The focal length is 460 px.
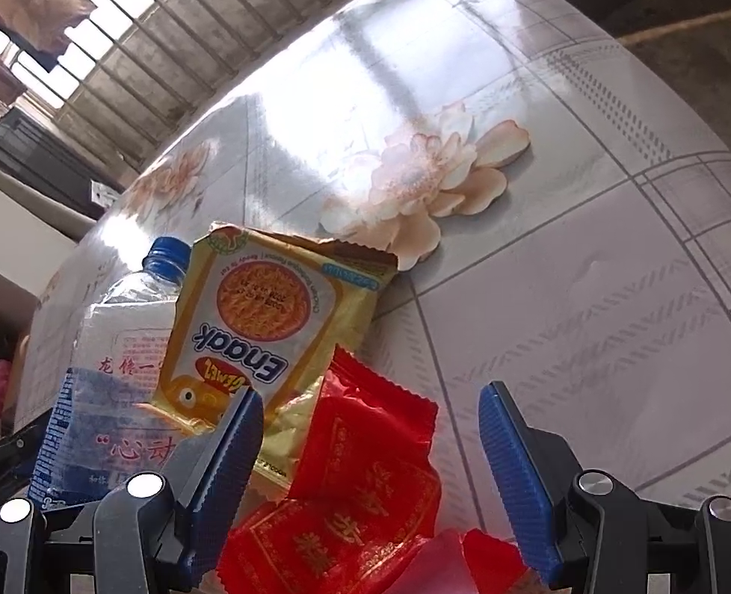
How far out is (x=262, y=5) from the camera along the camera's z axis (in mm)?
1832

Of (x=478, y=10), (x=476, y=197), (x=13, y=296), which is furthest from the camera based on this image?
(x=13, y=296)

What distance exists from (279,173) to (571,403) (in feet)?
0.77

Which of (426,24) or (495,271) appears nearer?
(495,271)

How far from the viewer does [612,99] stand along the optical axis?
0.17m

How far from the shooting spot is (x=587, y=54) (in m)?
0.19

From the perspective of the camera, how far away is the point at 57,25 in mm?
1172

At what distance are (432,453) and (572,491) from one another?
0.263ft

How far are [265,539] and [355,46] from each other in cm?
33.7

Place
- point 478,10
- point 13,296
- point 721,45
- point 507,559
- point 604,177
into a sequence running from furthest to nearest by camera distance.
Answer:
point 13,296
point 721,45
point 478,10
point 604,177
point 507,559

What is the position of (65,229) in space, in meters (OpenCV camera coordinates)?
(-1.006, -0.217, 1.290)

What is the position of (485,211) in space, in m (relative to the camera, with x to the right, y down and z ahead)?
(0.049, -0.035, 0.183)

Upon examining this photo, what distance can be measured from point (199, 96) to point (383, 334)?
2383 millimetres

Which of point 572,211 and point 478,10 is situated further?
point 478,10

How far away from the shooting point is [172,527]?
70 millimetres

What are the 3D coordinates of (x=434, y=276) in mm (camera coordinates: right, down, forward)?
(28, -8, 184)

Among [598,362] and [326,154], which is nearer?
[598,362]

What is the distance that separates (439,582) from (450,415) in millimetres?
59

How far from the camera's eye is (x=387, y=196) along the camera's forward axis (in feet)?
0.73

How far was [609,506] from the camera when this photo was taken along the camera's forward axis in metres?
0.07

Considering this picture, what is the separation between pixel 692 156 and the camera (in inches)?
5.58

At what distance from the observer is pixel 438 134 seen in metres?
0.22

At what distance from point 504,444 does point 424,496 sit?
0.05 metres
